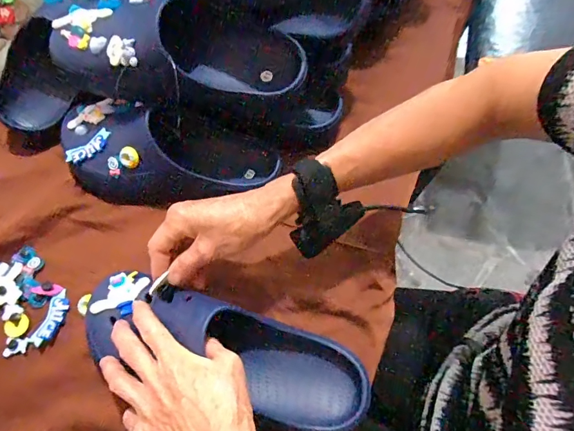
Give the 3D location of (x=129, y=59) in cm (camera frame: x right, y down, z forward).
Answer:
(-15.7, -15.6, 38.0)

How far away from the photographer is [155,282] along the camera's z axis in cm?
35.4

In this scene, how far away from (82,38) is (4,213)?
23.9 cm

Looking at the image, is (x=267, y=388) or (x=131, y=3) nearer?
(x=267, y=388)

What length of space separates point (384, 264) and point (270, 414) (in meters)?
0.20

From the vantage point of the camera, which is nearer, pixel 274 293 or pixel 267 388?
pixel 267 388

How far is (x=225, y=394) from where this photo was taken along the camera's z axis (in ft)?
0.95

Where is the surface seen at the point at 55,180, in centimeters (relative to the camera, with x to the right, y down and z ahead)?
(-29.8, -4.4, 48.2)

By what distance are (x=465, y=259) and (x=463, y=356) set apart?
0.74 metres

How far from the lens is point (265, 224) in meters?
0.34

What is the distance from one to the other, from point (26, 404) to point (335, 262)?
0.35 metres

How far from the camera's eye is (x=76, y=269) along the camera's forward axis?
439 millimetres

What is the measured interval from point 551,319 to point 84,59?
0.46 metres

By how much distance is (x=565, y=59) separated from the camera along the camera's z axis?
0.921 feet

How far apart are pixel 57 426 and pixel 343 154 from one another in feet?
1.25

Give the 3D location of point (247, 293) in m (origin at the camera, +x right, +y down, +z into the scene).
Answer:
(-0.045, 0.086, 0.431)

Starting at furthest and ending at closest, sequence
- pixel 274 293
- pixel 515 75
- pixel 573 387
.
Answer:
pixel 274 293 > pixel 515 75 > pixel 573 387

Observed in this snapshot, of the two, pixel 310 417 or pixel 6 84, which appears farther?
pixel 6 84

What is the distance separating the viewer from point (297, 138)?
0.49 meters

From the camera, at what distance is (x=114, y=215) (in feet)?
1.54

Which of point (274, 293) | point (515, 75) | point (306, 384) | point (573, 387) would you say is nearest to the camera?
point (573, 387)

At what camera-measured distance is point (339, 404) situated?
1.174 feet

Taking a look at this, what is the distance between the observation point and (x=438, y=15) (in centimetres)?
65.4
